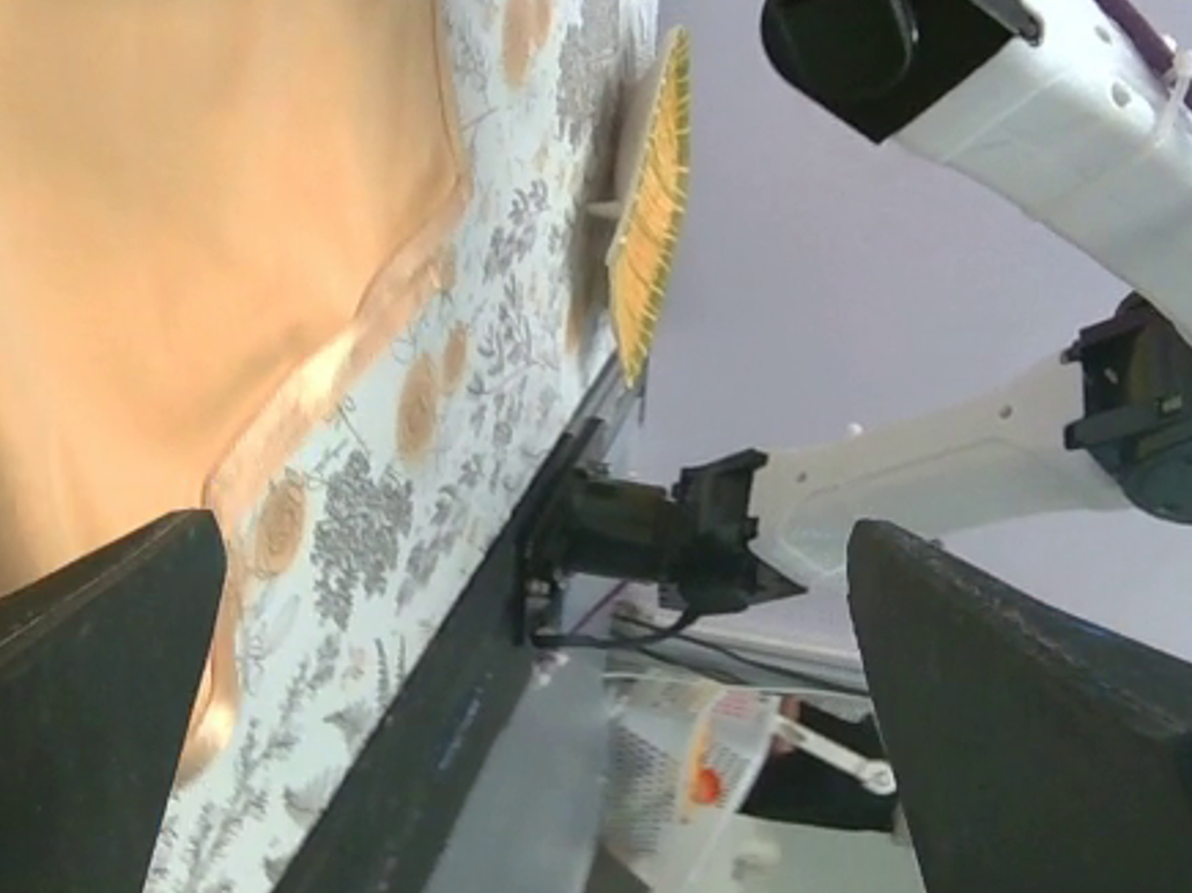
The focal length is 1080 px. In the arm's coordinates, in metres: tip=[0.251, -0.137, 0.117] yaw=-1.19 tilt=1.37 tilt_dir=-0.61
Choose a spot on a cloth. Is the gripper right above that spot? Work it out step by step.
Cloth: at (78, 171)
Going straight down, the gripper lands at: (1, 478)
Error right in the image ~ 0.037 m
Error up in the image ~ 0.044 m
Image right, in the arm's axes = (cos(yaw), sin(yaw)) = (cos(-1.19), sin(-1.19)) = (0.372, -0.928)
Image up, in the arm's axes = (-sin(yaw), cos(yaw)) = (0.928, 0.372)
Move = error right * image right + error up * image up = 0.037 * (0.372, -0.928) + 0.044 * (0.928, 0.372) = (0.055, -0.018) m
New position = tip + move = (0.251, -0.137) + (0.055, -0.018) = (0.306, -0.155) m
Distance to move = sqrt(0.055**2 + (-0.018)**2) = 0.058 m
Lined up (within 0.02 m)? 0.058 >= 0.02, so no
